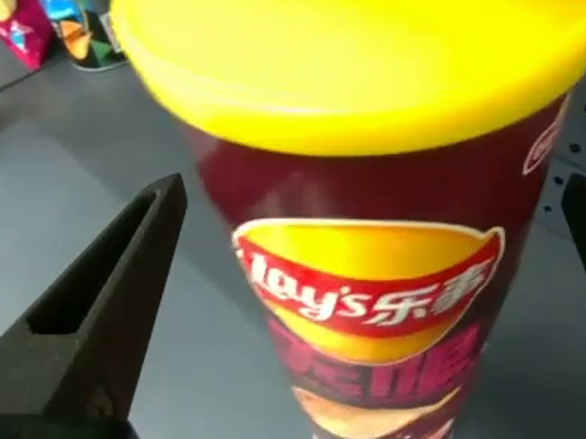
- I'd like the distance from the camera to the spot at pixel (32,229). Use mm.
= 332
- I'd like the distance from the camera to the spot at pixel (209,250). Use mm.
= 301
- I'd like the distance from the camera to the spot at pixel (32,170). Use mm.
= 371
- I'd like the distance from the camera to the spot at pixel (39,228). Use mm.
= 333
- I'd like the distance from the camera to the spot at pixel (29,424). Use mm.
= 69
- I'd like the distance from the camera to the spot at pixel (315,240). Use mm.
= 71
- How far back from the lens is the spot at pixel (306,274) (mm)?
= 80
- So how far is the spot at pixel (29,424) from the spot at pixel (306,274) (mm)?
= 42
